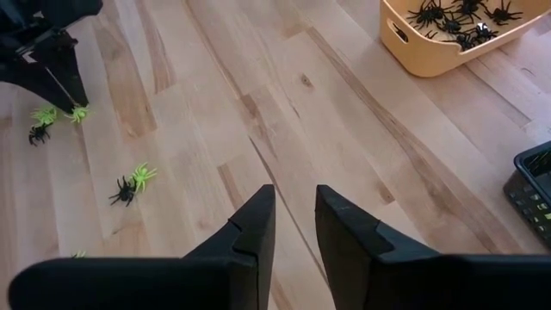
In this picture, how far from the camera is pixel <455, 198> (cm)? 23.4 centimetres.
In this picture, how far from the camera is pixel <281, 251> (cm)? 24.1 centimetres.
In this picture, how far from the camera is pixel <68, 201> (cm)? 29.6 centimetres.
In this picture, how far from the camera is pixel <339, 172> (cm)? 26.0 centimetres.
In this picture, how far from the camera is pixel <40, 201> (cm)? 30.2 centimetres.
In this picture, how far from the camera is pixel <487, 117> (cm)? 25.7 centimetres.
